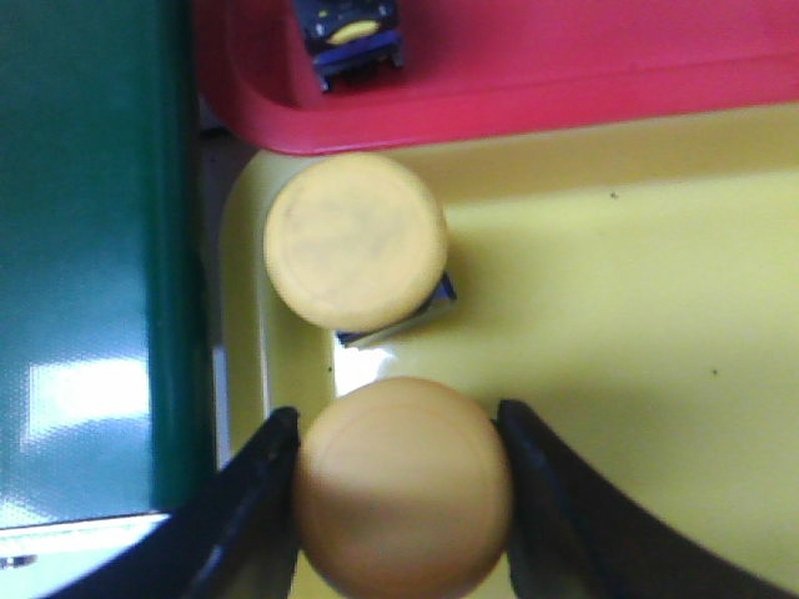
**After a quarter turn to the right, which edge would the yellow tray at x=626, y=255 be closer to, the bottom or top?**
Bottom

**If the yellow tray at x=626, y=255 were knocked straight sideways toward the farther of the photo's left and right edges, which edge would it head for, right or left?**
Left

